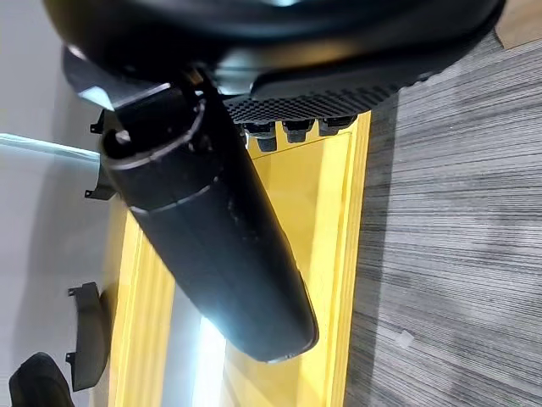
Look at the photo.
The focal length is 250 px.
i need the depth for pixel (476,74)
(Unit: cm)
50.4 cm
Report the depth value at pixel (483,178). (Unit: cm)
47.9 cm
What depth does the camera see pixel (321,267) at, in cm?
55.6 cm
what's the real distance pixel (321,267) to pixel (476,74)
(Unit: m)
0.495 m
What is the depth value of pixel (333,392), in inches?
19.9 in
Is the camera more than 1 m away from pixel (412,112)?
no
